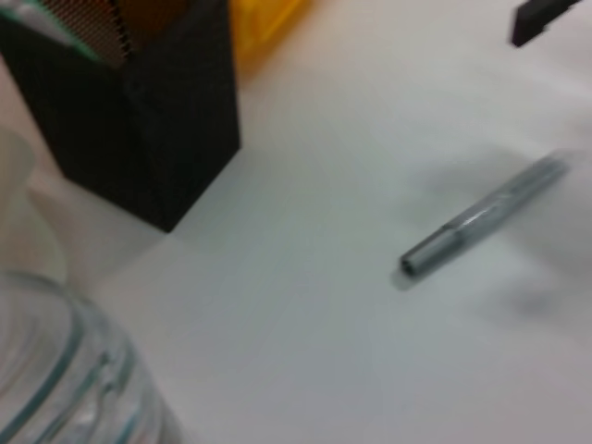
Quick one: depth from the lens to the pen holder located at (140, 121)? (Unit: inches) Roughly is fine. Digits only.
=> 9
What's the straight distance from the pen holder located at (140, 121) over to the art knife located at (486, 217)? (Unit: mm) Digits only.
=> 174
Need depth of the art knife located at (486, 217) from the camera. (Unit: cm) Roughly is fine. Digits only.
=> 29
